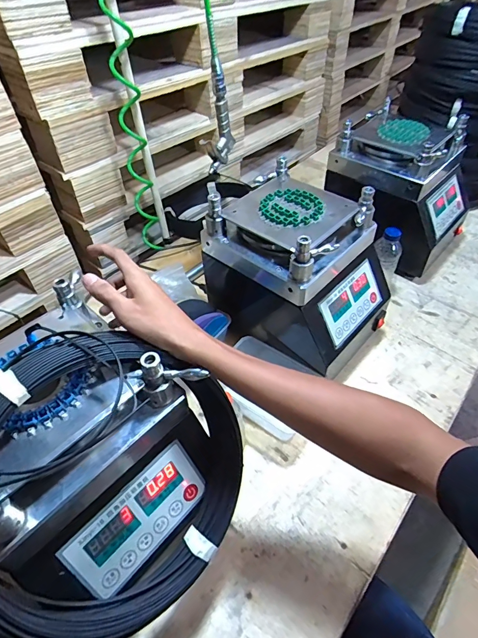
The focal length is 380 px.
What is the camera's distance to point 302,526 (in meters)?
0.55

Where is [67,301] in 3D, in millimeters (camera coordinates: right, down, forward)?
(-216, -23, 479)

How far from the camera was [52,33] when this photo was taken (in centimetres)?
66.8

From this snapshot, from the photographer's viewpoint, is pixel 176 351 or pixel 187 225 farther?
pixel 187 225

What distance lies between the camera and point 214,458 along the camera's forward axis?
469mm

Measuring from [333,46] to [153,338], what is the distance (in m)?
1.35

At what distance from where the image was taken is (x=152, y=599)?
39.5 cm

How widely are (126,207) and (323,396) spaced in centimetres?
78.5

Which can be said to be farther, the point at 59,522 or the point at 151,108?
the point at 151,108

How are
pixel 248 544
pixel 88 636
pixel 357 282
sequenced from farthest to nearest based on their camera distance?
pixel 357 282
pixel 248 544
pixel 88 636

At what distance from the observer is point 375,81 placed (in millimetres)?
1630

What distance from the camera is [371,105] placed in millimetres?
1684

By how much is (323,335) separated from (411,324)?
1.003ft

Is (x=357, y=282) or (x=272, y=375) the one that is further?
(x=357, y=282)

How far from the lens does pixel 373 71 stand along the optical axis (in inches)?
63.13

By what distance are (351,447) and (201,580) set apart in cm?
29.9

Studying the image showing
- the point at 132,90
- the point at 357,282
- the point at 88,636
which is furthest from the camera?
the point at 132,90

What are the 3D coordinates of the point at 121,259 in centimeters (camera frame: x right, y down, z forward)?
(-13.6, -7.0, 43.7)

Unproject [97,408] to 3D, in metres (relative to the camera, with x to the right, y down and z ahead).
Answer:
(-0.140, 0.088, 0.382)

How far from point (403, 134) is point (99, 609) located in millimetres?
930

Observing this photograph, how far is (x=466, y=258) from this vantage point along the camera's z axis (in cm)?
94.2

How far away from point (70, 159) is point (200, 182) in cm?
46.7

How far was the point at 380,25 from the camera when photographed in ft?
4.86
